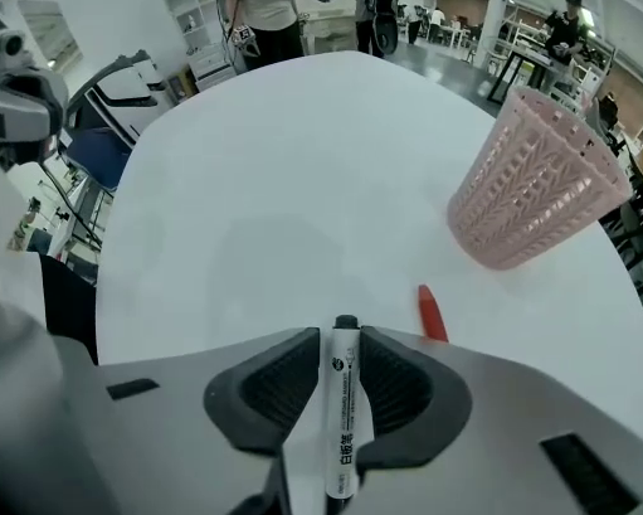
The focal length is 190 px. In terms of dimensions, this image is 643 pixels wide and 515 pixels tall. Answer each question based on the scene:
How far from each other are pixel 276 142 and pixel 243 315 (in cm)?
20.9

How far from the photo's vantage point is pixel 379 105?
0.760 ft

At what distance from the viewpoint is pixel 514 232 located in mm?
85

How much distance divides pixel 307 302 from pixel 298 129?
8.94 inches

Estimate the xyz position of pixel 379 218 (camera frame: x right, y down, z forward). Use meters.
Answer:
(0.051, -0.034, 0.160)

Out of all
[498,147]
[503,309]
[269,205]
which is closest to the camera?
[498,147]

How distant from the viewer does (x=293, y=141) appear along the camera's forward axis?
21.8 centimetres

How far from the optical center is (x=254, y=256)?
0.165 metres

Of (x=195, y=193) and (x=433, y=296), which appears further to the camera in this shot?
(x=195, y=193)

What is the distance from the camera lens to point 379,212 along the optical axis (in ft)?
0.534

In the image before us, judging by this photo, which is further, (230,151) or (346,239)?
(230,151)

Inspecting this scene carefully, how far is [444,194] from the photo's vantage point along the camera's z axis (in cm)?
15.9

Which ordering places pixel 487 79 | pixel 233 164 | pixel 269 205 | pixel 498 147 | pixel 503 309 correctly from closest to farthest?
pixel 498 147, pixel 503 309, pixel 269 205, pixel 233 164, pixel 487 79

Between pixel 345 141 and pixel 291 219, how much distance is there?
12.4cm

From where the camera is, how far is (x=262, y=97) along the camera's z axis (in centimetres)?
28.9

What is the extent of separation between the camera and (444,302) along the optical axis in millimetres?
127

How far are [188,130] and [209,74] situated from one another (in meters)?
1.964

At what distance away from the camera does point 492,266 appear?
0.121 metres

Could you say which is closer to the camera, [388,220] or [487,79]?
[388,220]

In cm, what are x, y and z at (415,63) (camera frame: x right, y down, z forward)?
(143.7, -304.3, 188.0)

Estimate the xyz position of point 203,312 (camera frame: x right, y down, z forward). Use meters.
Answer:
(-0.102, 0.049, 0.153)

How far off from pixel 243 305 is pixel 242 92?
44.5 cm

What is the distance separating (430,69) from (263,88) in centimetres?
330.4
